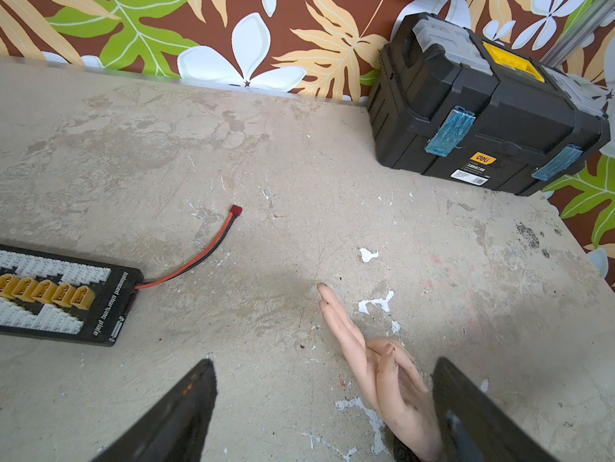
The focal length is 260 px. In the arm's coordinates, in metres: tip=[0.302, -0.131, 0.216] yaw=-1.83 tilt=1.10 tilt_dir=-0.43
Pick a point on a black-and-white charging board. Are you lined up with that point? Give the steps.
Black-and-white charging board: pixel (41, 296)
Going straight down, the gripper lands at: (261, 401)
Gap right in the image ~ -0.202 m
Gap up in the image ~ 0.071 m
Image right, in the arm's axes = (cos(yaw), sin(yaw)) = (cos(-1.83), sin(-1.83)) = (-0.256, -0.967)
Image up, in the arm's axes = (-sin(yaw), cos(yaw)) = (0.967, -0.256)
Move = gap right * image right + gap up * image up = -0.202 * (-0.256, -0.967) + 0.071 * (0.967, -0.256) = (0.120, 0.177) m
Target = tip + move = (0.302, -0.131) + (0.120, 0.177) = (0.422, 0.046) m
Length of the move = sqrt(0.120**2 + 0.177**2) = 0.214 m
Lined up (within 0.02 m)? 0.214 >= 0.02, so no
